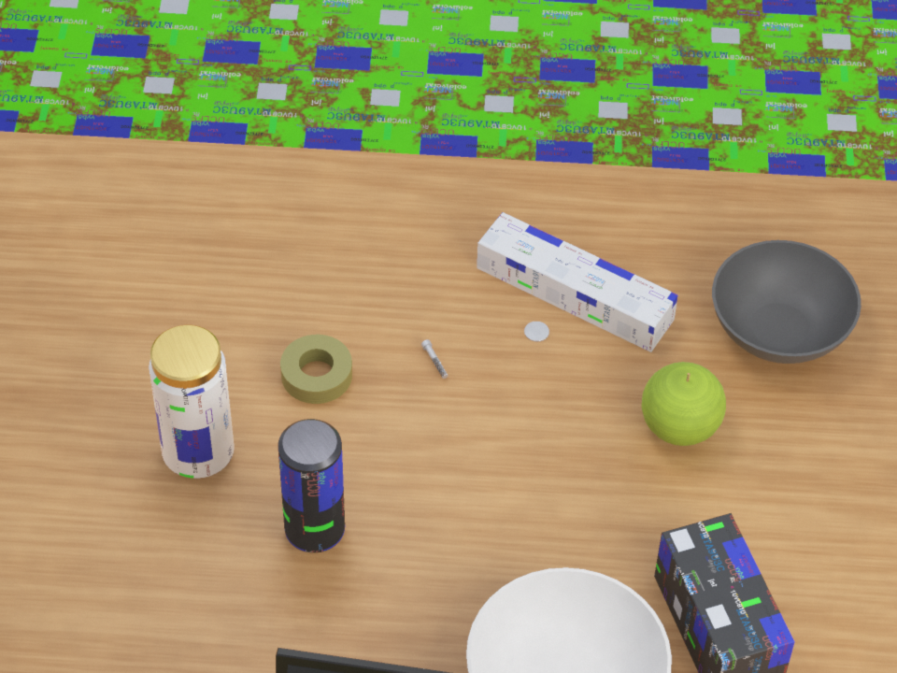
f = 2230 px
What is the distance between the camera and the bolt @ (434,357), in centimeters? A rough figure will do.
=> It's 206 cm away.
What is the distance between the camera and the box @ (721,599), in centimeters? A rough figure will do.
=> It's 183 cm away.
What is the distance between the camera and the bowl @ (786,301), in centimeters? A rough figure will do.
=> It's 211 cm away.
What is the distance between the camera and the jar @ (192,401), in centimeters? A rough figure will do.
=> It's 189 cm away.
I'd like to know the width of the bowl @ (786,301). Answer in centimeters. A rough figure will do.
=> It measures about 14 cm.
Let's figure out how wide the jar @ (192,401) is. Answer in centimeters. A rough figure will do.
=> 6 cm, roughly.
